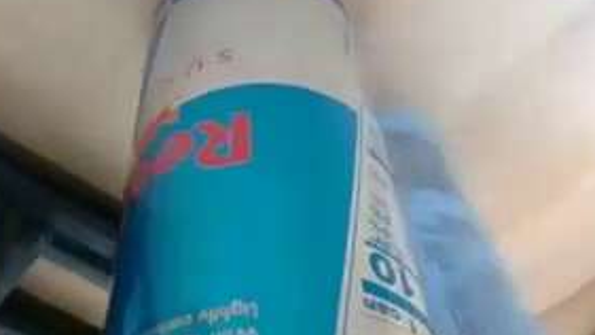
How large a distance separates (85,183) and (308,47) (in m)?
0.104

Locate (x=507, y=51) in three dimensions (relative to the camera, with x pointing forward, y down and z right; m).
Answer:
(0.210, -0.031, 0.057)

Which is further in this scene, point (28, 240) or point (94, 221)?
point (94, 221)

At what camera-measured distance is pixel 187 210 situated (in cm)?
10.3

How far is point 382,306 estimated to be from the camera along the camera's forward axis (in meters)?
0.093

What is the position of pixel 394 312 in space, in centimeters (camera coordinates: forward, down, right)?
(9.3, 1.9, 1.3)

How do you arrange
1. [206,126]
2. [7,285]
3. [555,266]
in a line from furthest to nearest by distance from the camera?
1. [555,266]
2. [7,285]
3. [206,126]

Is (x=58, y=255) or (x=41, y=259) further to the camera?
(x=58, y=255)

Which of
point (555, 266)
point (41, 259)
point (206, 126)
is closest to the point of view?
point (206, 126)

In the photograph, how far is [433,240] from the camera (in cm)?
16.3

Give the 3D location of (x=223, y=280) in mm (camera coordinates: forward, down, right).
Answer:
(91, 15, -10)

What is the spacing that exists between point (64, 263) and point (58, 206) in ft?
0.079

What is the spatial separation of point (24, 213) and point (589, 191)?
182 mm

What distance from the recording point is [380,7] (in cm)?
19.6

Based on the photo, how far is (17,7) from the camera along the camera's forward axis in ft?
0.588

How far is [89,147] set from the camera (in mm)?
206

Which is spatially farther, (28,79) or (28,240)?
(28,79)

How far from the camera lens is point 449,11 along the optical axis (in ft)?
0.658

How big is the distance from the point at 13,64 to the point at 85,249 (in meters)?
0.057

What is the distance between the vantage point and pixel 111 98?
198 mm

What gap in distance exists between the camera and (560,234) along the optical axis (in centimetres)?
25.5

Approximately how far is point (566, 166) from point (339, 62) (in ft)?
0.417
